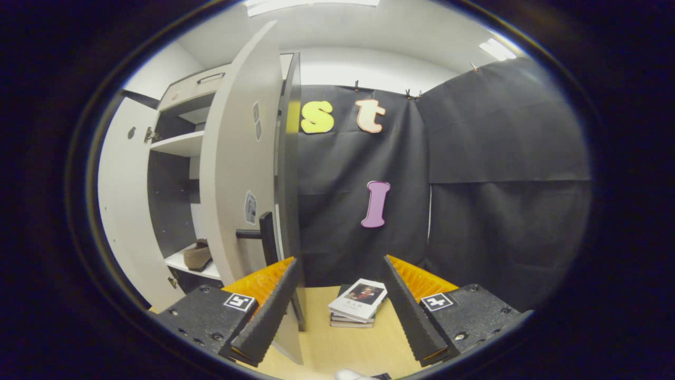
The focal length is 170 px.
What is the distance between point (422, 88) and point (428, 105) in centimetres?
39.5

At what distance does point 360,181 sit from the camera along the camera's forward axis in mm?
913

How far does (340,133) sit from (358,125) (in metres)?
0.123

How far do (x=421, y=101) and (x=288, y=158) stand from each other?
3.498ft

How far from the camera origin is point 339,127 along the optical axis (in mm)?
893

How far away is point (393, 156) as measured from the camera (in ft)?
3.001

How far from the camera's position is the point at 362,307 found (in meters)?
0.509

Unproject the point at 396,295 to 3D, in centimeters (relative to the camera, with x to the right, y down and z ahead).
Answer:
(4.2, 8.2, 9.4)

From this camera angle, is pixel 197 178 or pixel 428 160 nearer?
pixel 197 178

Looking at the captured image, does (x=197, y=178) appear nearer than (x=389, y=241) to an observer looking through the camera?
Yes

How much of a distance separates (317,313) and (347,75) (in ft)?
5.287

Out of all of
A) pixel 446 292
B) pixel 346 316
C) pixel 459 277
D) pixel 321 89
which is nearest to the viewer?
pixel 446 292

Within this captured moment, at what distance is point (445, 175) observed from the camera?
787mm

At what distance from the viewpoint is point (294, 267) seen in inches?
5.30

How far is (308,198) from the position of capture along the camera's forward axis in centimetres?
88.1

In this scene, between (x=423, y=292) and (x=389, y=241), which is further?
(x=389, y=241)

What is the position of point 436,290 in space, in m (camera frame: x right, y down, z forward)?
(0.063, 0.070, 0.076)

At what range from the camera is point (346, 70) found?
0.918 m

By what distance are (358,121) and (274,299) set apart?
1.005 meters

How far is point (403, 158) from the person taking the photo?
935 mm

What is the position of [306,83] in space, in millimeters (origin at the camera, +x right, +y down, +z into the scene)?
(-214, -855, 886)

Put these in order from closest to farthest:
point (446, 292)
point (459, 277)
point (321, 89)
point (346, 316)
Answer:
point (446, 292) < point (346, 316) < point (459, 277) < point (321, 89)

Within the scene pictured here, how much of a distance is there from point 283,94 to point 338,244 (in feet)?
2.785
